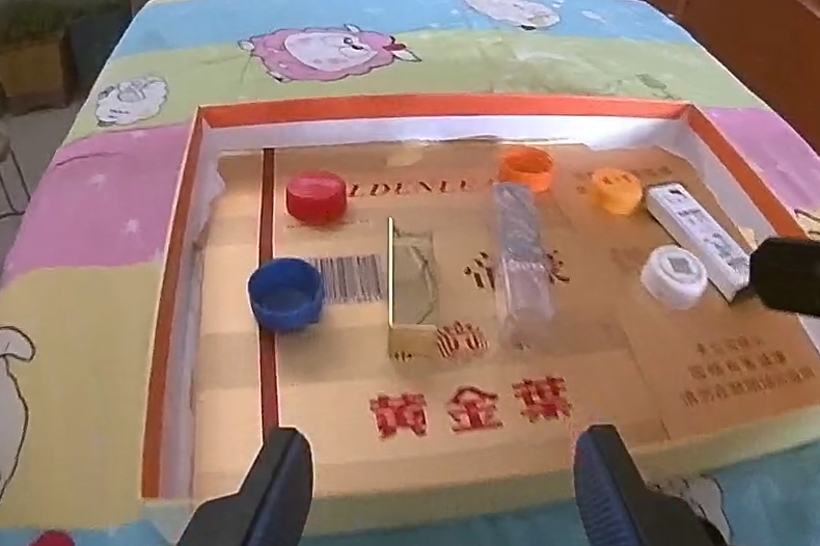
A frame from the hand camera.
Printed on a clear overhead transparency and flipped over, which side of the red cap at 318,199 would the white cap at 675,274 show up on, left or right?

left

Suppose a calibration error shifted a marker from the blue cap at 283,293 to the white cap at 675,274. In which direction is the shift, left or right?

right

In top-left-origin pixel coordinates, is the y of the red cap at 318,199 minus the y of the blue cap at 283,293 negative or positive?

negative

